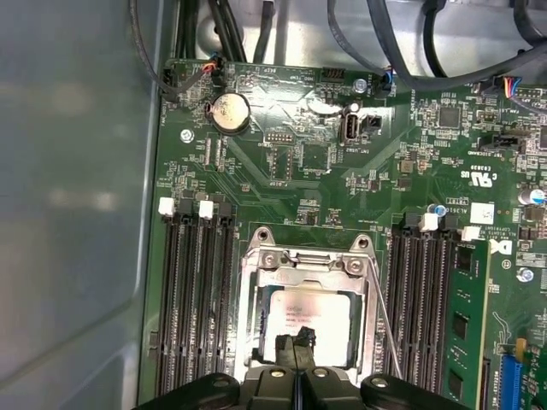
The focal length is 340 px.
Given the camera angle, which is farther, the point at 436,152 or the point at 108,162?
the point at 436,152

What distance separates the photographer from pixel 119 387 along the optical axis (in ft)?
0.581

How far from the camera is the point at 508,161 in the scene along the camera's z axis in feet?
0.628

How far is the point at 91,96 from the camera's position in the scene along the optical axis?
12.6 cm

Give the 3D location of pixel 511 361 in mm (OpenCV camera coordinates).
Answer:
(132, 84, 184)

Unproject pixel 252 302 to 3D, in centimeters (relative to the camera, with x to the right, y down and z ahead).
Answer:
(-1.1, 5.1, 18.7)

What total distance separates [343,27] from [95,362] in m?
0.222

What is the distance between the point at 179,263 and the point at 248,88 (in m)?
0.106

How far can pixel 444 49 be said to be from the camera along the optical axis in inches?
8.09

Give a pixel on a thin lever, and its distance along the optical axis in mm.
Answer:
(386, 323), 188 mm

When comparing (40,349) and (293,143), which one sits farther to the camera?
(293,143)

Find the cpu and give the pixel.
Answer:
(316, 317)

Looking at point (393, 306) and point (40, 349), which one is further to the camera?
point (393, 306)

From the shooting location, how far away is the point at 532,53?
175 mm

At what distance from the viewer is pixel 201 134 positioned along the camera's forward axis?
0.191m

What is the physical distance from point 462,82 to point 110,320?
218 millimetres

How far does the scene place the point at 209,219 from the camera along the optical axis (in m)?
0.181

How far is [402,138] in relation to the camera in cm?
19.2

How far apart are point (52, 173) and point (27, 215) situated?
0.017 metres
